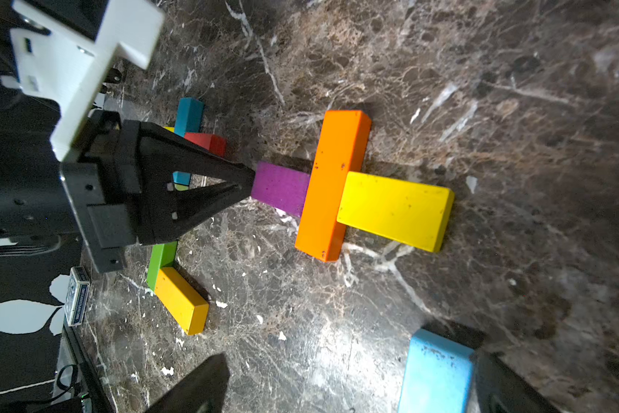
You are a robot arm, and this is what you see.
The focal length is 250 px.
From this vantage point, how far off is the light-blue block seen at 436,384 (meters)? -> 0.11
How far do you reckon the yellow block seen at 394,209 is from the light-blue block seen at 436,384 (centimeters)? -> 8
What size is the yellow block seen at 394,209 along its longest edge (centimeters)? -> 6
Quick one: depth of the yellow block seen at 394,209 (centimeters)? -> 13
